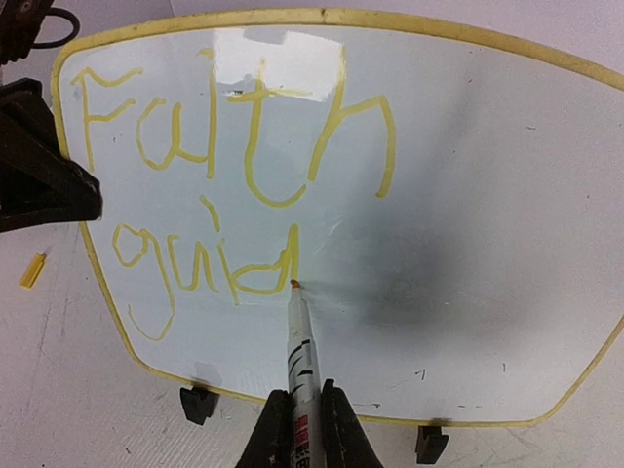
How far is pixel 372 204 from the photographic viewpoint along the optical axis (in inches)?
4.93

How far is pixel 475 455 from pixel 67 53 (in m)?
0.344

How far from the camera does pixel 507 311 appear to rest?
13.9 cm

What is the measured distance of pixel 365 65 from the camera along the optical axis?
100 mm

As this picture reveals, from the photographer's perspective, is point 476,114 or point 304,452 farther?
point 476,114

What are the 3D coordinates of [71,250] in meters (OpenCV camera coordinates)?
(-0.245, 0.016, 0.295)

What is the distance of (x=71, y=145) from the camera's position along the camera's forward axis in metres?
0.134

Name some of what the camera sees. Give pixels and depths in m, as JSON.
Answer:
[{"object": "white marker", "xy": [299, 341], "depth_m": 0.113}]

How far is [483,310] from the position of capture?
0.141 meters

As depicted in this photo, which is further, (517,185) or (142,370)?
(142,370)

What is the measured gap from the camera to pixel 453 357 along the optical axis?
6.23 inches

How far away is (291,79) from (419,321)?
0.392 ft

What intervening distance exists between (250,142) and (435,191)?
0.234 ft

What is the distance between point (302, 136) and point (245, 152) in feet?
0.076

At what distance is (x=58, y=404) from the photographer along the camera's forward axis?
21.4 centimetres

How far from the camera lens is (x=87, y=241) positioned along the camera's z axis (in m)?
0.165

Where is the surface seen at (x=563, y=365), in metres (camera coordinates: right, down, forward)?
(0.155, 0.078, 0.150)
